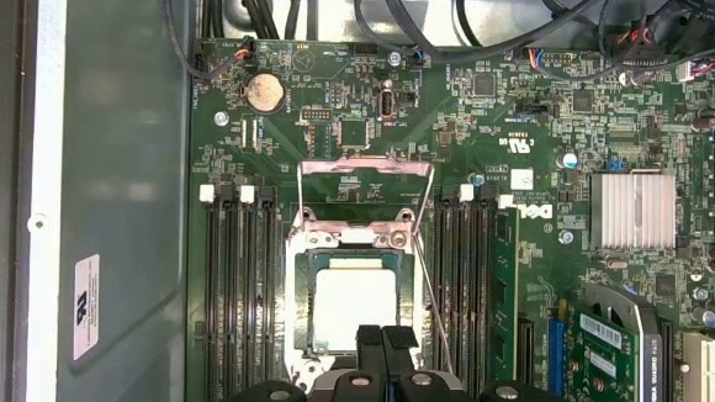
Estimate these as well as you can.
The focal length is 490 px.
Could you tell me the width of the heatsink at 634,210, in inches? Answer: 1.9 in, roughly.
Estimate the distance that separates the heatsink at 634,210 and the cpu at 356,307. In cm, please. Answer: About 16.6 cm, straight-line.
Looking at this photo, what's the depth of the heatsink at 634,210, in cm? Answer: Roughly 27.4 cm.
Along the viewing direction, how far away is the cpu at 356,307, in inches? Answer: 10.4 in or so.
